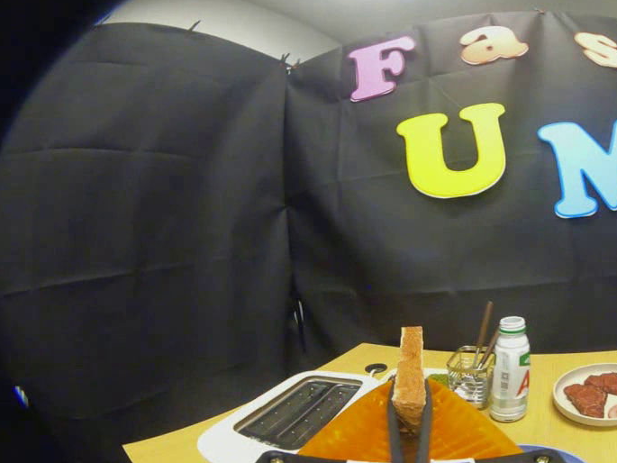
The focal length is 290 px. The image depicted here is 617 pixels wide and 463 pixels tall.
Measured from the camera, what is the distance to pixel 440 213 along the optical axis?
71.4 centimetres

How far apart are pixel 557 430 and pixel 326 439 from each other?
424 millimetres

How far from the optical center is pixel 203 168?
89.3cm

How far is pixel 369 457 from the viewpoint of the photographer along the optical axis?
0.064 m

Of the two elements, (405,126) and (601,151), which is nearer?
(601,151)

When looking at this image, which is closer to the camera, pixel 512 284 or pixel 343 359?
pixel 512 284

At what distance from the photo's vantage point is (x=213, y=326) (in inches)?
32.58

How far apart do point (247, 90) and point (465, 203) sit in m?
0.952

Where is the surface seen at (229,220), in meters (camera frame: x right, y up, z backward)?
(-0.267, 0.046, -0.937)

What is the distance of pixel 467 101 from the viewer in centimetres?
68.8

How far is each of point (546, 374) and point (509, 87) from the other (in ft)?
2.870

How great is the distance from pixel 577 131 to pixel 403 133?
1.694 feet

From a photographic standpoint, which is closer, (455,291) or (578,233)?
(578,233)

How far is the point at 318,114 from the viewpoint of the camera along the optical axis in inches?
41.45

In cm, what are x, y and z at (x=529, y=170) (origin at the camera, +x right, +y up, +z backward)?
(52.8, 19.7, -55.7)

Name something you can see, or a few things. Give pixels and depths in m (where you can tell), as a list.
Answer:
- toaster [292, 417]: 0.239 m
- orange plate [364, 440]

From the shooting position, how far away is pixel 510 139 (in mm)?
595

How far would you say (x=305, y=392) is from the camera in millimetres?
296
